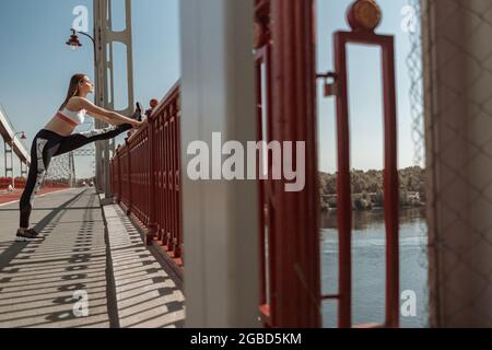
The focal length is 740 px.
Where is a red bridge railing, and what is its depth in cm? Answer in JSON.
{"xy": [154, 175], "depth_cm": 439.5}
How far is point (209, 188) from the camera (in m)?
2.11
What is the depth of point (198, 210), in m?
2.15
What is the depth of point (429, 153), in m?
2.39
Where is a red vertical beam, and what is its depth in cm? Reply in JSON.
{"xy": [344, 188], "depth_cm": 228.6}
